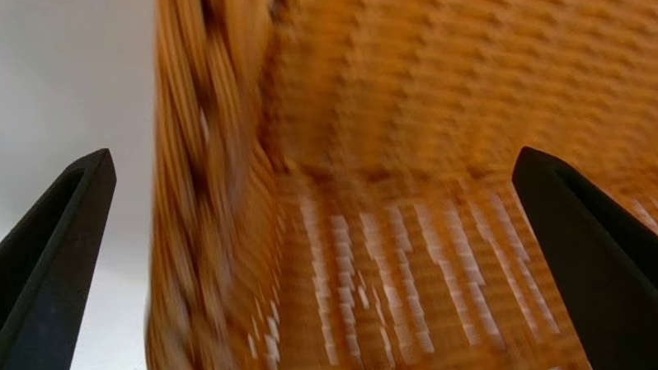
The real-world distance between the basket at pixel 406,133 and the surface at 364,122 is approximately 19 millimeters.
The distance from the camera to the basket at pixel 406,133 is 199 millimeters.
The estimated distance from the surface at 484,152 to the surface at 580,311 is 122 millimeters.
